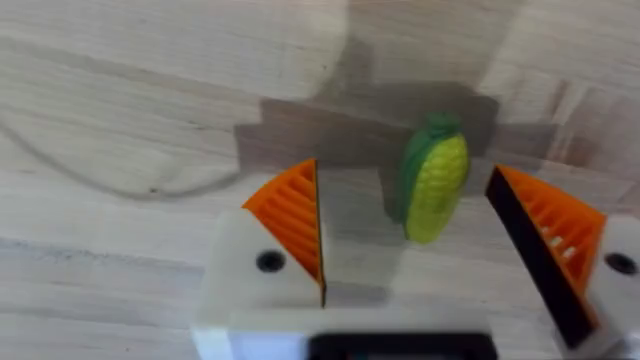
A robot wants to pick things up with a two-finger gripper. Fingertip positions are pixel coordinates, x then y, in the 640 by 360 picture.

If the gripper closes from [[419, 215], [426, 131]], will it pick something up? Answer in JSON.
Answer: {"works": false, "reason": "too_narrow"}

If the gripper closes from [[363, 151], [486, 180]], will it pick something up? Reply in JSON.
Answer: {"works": true}

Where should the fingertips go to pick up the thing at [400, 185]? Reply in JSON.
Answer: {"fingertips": [[376, 170], [468, 181]]}

